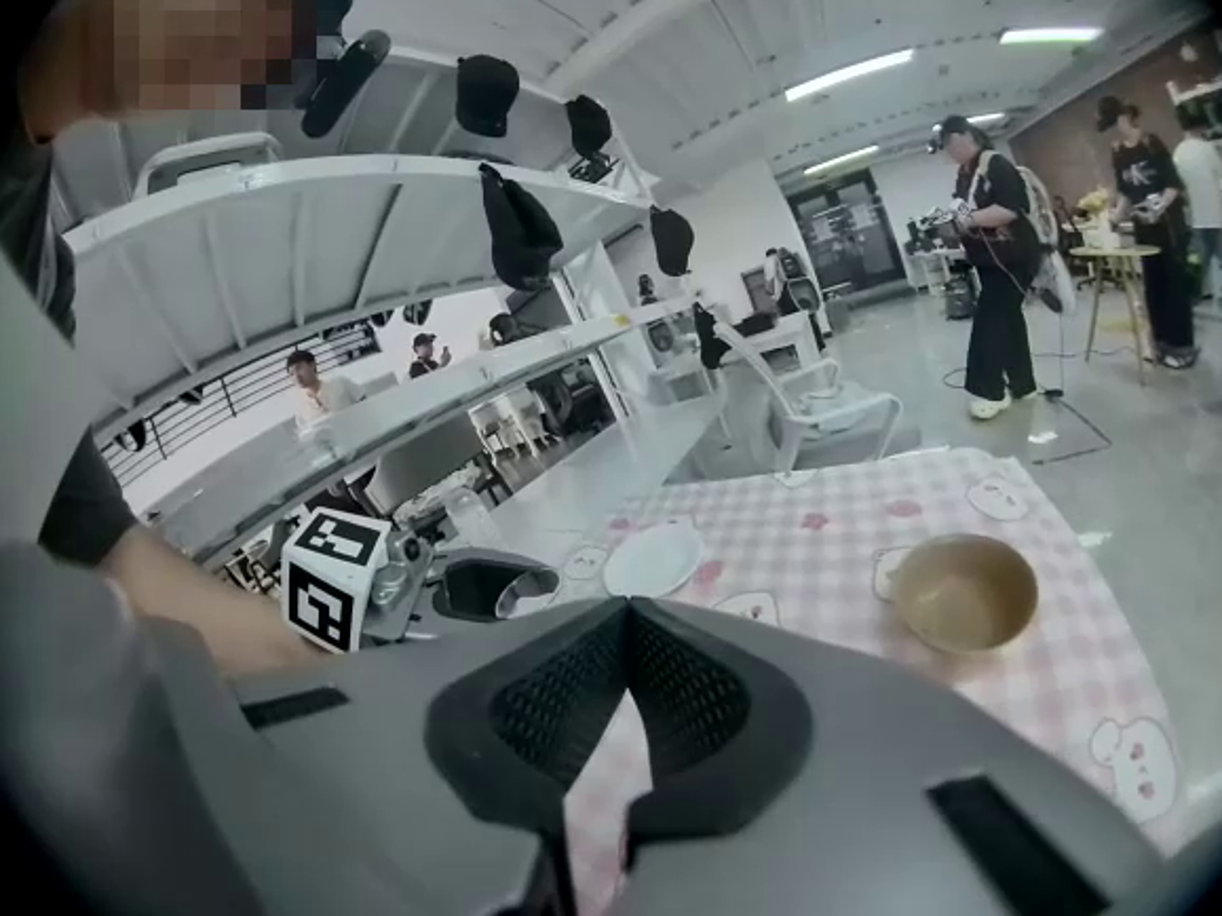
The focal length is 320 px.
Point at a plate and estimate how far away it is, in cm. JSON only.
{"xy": [655, 562], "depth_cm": 44.8}
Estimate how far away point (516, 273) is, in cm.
53.5
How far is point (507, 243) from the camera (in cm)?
50.9
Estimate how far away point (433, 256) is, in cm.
76.2
